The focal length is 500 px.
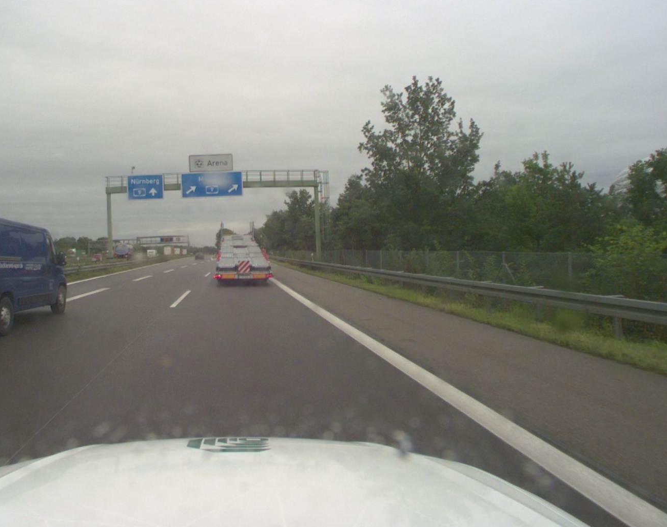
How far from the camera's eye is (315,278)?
26.6 meters

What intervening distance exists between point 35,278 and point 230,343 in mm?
5066

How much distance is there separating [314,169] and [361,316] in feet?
115

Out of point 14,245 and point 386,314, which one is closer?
point 14,245

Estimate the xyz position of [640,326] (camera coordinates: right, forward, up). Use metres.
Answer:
(5.64, 11.15, -1.17)

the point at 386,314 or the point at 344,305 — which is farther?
the point at 344,305

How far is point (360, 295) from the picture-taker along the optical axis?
56.8 ft

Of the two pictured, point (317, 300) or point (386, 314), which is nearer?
point (386, 314)

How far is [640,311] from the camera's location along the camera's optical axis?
8.35 m

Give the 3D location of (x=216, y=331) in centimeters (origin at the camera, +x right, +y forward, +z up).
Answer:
(-224, 918, -127)

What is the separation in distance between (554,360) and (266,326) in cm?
491

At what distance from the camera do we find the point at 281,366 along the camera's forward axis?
21.3 feet

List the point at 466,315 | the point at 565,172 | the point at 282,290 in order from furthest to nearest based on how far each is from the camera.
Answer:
the point at 565,172
the point at 282,290
the point at 466,315

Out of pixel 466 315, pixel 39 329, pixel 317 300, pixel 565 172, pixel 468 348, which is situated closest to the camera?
pixel 468 348

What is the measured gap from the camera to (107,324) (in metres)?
9.74

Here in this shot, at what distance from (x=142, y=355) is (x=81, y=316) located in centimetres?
518

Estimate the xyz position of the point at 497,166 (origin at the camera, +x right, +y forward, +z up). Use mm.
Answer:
(8117, 28398, 5032)

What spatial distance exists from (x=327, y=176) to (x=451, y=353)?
39365mm

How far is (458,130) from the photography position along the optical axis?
3057 centimetres

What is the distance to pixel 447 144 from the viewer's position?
3173 centimetres

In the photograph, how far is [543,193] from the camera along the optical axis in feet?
102

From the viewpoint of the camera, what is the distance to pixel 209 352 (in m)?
7.25

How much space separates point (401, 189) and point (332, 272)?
20.2 feet
